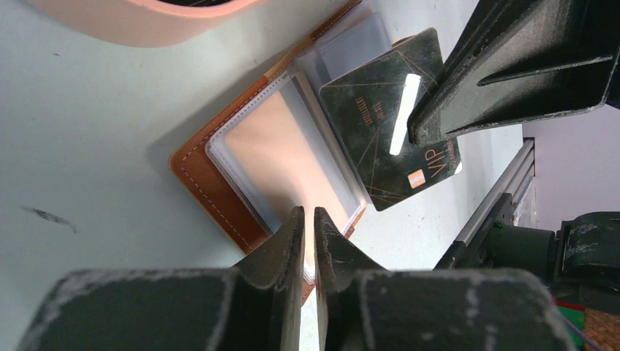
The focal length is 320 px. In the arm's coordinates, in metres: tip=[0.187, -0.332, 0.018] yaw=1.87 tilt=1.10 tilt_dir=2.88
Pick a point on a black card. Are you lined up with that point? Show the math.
Black card: at (363, 98)
Going straight down, the gripper lands at: (288, 211)
Error right in the picture ≈ 0.010 m
Error up in the picture ≈ 0.053 m
Picture right, in the arm's axes = (cos(yaw), sin(yaw)) = (cos(1.87), sin(1.87)) = (-0.295, 0.956)
Picture up, in the arm's axes = (-sin(yaw), cos(yaw)) = (-0.956, -0.295)
Move = error right × picture right + error up × picture up = 0.010 × (-0.295, 0.956) + 0.053 × (-0.956, -0.295) = (-0.054, -0.006) m
Target = tip + move = (0.187, -0.332) + (-0.054, -0.006) = (0.133, -0.338) m
Distance to move = √((-0.054)² + (-0.006)²) = 0.054 m
Lined up (within 0.02 m)? 0.054 ≥ 0.02, so no
